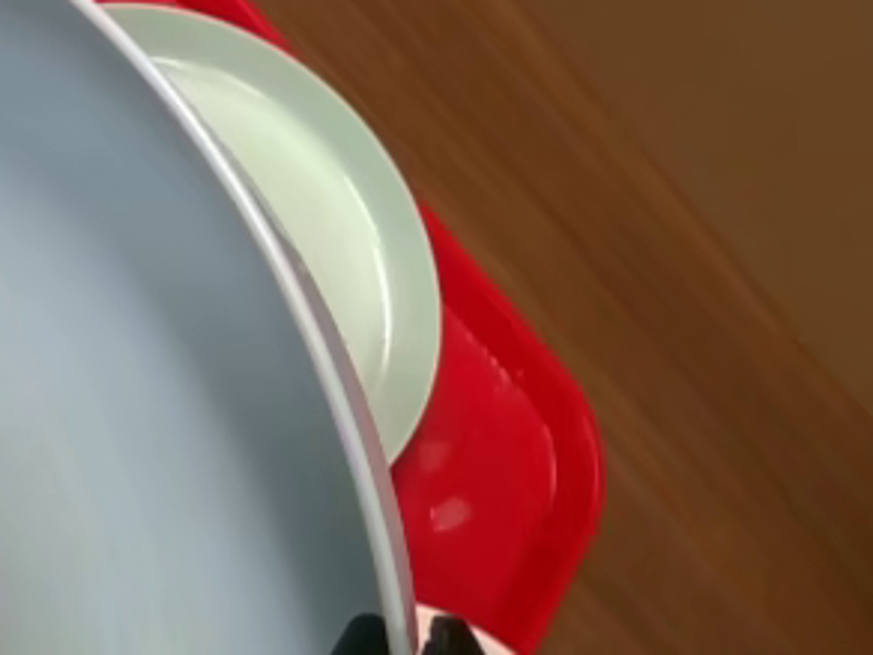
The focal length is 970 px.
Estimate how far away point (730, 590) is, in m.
0.453
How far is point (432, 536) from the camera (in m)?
0.358
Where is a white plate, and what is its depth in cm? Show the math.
Position in the image: (300, 142)
Endpoints: (205, 15), (434, 376)
Apparent span = √((434 − 205)² + (376 − 15)²) = 428 px
True span ≈ 15.5 cm
Depth = focal length × true span / apparent span = 970 × 15.5 / 428 = 35.1 cm
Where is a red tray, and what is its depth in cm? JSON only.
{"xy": [497, 468], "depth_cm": 38.8}
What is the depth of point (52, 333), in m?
0.118
